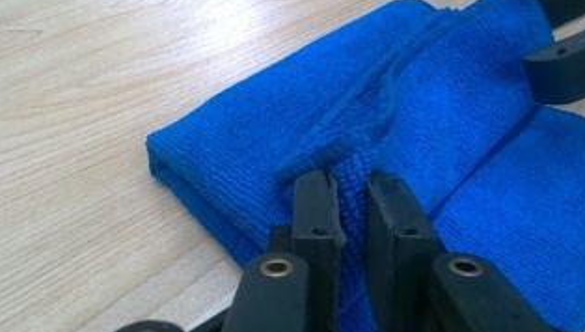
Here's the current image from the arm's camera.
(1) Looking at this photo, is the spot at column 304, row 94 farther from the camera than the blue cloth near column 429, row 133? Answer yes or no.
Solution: Yes.
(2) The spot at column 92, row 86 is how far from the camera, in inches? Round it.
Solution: That's 8 inches.
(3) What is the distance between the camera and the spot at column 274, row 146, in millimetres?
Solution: Around 144 millimetres.
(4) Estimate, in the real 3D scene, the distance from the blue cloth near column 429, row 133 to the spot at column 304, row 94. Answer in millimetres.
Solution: Just about 56 millimetres.
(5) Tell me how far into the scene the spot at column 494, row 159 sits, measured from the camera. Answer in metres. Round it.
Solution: It's 0.15 metres away.
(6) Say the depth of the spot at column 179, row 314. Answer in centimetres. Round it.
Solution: About 13 centimetres.
